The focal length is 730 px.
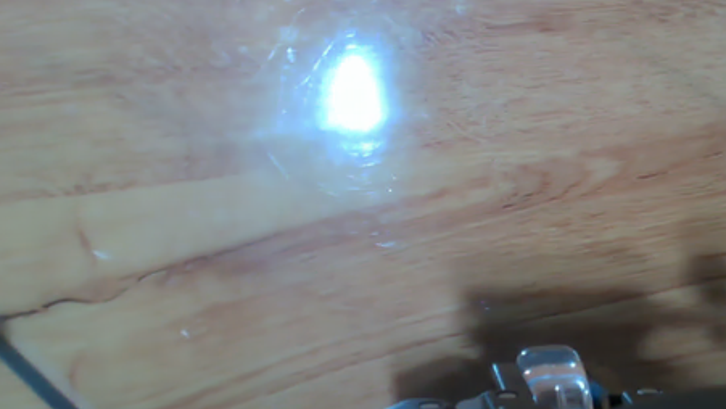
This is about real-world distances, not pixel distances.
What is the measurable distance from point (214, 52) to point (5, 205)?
13.1 centimetres

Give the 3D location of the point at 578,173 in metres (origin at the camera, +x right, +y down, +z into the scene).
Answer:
(0.113, -0.017, 0.373)

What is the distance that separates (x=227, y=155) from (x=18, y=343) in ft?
0.470

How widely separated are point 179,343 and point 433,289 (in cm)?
13.4

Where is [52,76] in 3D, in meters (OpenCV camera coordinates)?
(-0.156, -0.064, 0.386)

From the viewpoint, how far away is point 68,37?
15.16 inches

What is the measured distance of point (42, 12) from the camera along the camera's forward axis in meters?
0.385

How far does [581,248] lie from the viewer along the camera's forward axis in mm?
374

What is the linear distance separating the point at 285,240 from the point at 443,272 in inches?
3.30

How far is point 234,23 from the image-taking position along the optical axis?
1.248 ft

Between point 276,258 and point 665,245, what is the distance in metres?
0.204

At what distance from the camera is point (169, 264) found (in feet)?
1.264

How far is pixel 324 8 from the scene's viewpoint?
378 mm

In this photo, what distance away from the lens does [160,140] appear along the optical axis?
0.384m

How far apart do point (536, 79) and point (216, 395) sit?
0.766 feet

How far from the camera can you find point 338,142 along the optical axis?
379mm

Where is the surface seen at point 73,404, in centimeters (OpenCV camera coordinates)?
(-14.8, 10.3, 38.9)

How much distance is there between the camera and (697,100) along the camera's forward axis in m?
0.369
